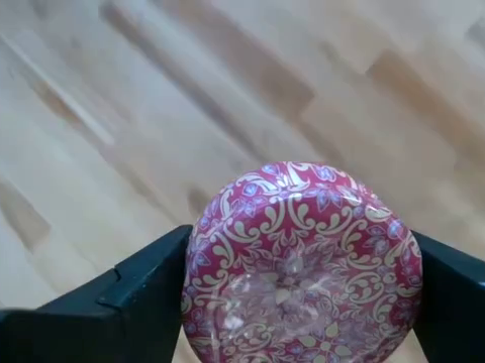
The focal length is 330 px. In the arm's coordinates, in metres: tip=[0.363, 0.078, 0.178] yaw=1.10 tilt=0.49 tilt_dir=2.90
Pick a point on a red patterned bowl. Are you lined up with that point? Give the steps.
Red patterned bowl: pixel (302, 264)
Spot straight below the gripper: (297, 237)
Gap right in the picture: about 0.001 m
Gap up in the picture: about -0.005 m
Picture right, in the arm's axes = (cos(yaw), sin(yaw)) = (cos(1.10), sin(1.10)) = (0.454, 0.891)
Picture up, in the arm's axes = (-sin(yaw), cos(yaw)) = (-0.891, 0.454)
Move = gap right * picture right + gap up * picture up = 0.001 * (0.454, 0.891) + (-0.005) * (-0.891, 0.454) = (0.005, -0.001) m
New position = tip + move = (0.363, 0.078) + (0.005, -0.001) = (0.368, 0.077) m
Distance to move = sqrt(0.005^2 + (-0.001)^2) = 0.005 m
Lined up (within 0.02 m)? 0.005 < 0.02, so yes
